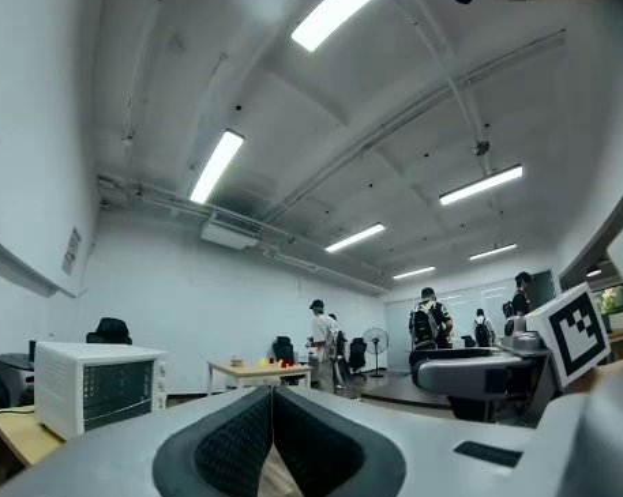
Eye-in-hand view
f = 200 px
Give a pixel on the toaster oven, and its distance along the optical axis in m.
column 98, row 386, 0.40 metres
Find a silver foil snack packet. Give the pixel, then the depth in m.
No silver foil snack packet in view, so I can't say.
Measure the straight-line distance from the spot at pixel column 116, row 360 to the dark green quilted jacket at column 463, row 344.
I can't spot any dark green quilted jacket.
